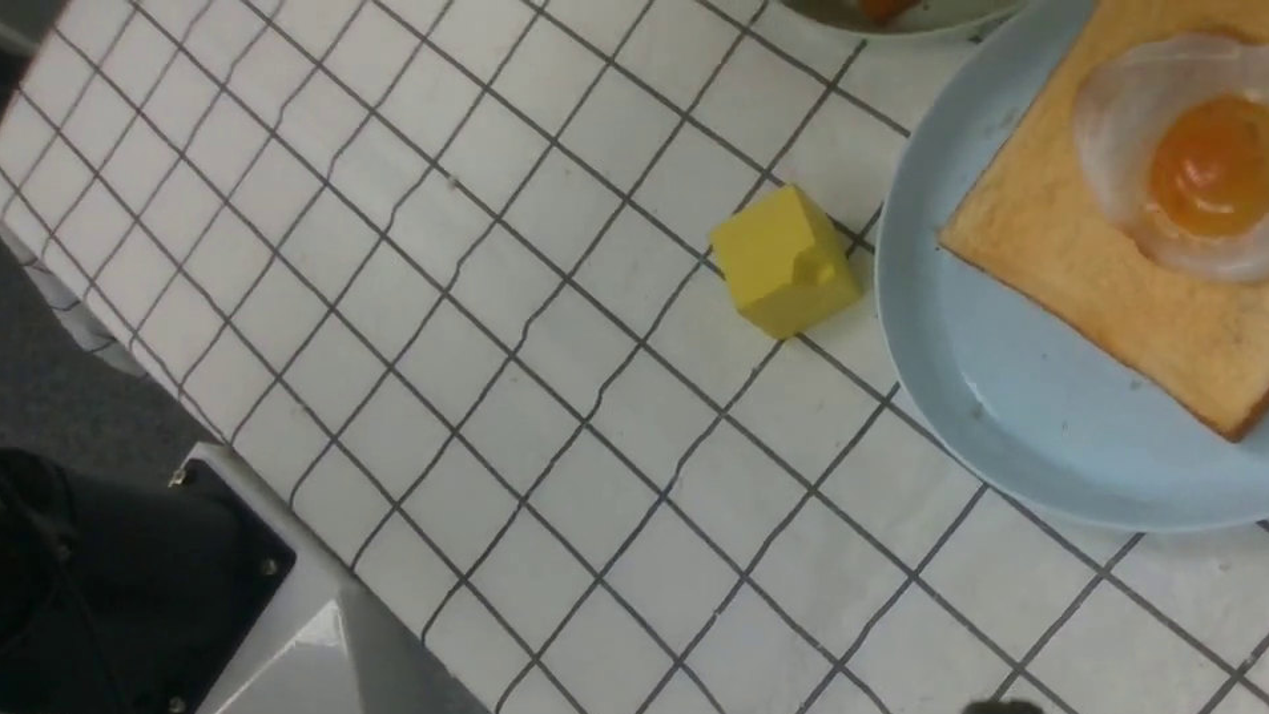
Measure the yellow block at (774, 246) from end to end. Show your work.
Physical size ~ 4.6 cm
Edges: (751, 205), (816, 322)
Size in pixels = sqrt((816 - 751)**2 + (322 - 205)**2) = 134 px
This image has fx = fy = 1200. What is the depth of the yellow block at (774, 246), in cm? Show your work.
Distance from the camera = focal length * physical size / size in pixels = 1200 * 4.6 / 134 = 41.2 cm
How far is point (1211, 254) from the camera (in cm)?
35.6
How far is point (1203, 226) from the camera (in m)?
0.355
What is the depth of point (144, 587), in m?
0.483
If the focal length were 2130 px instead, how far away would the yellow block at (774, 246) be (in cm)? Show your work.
Distance from the camera = focal length * physical size / size in pixels = 2130 * 4.6 / 134 = 73.1 cm
